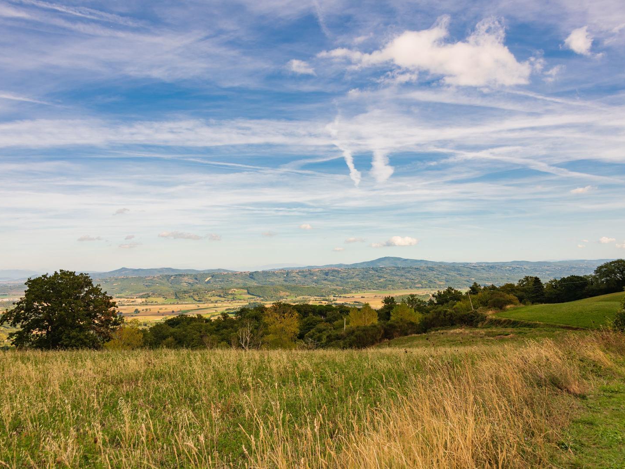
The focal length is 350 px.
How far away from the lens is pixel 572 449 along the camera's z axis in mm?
5497

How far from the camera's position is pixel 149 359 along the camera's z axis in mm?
12147

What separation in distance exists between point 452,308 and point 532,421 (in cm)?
6582

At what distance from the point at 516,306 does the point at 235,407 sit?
6234 centimetres

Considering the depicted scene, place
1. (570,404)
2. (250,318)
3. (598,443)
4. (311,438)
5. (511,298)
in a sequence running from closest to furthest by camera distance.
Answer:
(311,438)
(598,443)
(570,404)
(511,298)
(250,318)

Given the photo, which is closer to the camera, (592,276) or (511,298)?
(511,298)

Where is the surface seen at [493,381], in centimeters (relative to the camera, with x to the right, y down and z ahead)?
(416, 336, 782)

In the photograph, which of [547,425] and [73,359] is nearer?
[547,425]

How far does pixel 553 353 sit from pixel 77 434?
487 inches

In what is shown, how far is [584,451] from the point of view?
17.7 ft

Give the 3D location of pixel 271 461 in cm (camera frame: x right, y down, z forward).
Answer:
(-57, 318, 485)

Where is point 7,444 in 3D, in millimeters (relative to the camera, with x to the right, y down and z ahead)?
(-4590, 3177, 5342)

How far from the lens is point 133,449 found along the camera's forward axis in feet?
17.8

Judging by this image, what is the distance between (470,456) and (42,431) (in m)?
6.54

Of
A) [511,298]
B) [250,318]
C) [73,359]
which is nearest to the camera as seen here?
[73,359]

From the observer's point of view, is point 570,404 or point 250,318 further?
point 250,318

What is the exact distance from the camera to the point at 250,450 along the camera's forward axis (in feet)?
18.7

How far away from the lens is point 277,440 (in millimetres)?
5015

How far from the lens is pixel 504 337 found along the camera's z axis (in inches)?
1415

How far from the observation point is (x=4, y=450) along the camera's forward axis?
16.2 feet

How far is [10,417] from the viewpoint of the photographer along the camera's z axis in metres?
6.05

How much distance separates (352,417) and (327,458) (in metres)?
2.07

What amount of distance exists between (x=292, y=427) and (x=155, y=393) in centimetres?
381
